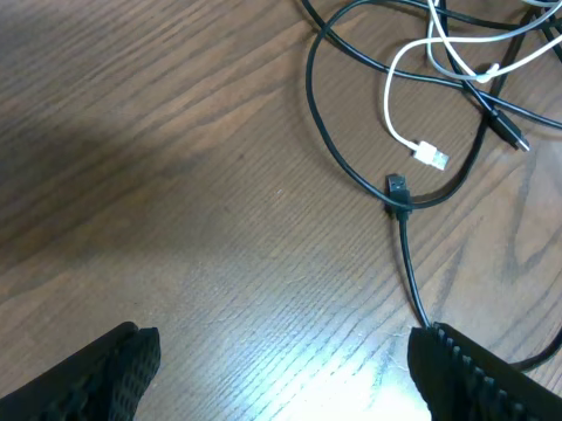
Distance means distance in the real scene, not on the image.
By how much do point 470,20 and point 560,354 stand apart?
0.932ft

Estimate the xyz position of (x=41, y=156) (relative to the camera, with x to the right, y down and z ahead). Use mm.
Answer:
(-151, -34, 240)

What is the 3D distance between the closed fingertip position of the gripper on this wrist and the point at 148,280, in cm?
16.7

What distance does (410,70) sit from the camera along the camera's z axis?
306 mm

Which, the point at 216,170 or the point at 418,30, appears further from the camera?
the point at 418,30

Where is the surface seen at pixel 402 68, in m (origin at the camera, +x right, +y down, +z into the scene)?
(0.098, -0.115, 0.305)

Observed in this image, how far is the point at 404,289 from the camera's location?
0.895 feet

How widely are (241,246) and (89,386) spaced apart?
0.186 m

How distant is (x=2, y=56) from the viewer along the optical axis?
24.6 centimetres

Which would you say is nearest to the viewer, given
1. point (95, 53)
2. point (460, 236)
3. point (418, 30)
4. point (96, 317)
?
point (96, 317)

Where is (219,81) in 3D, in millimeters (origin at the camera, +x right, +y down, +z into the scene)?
(-44, -92, 272)

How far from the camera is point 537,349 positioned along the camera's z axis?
287 millimetres

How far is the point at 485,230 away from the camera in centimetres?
29.5

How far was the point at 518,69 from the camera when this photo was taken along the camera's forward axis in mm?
329

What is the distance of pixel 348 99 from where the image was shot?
11.41 inches

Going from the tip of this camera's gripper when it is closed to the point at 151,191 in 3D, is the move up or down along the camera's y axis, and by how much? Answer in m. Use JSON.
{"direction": "up", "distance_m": 0.046}

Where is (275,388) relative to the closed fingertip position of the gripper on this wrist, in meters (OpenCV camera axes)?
(-0.004, 0.081, 0.148)

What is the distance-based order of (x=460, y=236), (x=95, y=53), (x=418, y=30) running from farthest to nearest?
(x=418, y=30) → (x=460, y=236) → (x=95, y=53)

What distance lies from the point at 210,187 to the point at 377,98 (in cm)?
14.7

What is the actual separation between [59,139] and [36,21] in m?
0.084

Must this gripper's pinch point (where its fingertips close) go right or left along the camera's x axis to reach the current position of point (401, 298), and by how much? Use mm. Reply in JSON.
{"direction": "right", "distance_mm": 86}

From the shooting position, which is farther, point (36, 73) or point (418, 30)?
point (418, 30)

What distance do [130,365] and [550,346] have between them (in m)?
0.324

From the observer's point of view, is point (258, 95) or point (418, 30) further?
point (418, 30)

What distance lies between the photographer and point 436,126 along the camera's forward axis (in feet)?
0.989

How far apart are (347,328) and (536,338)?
0.513ft

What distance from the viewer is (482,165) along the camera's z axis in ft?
0.999
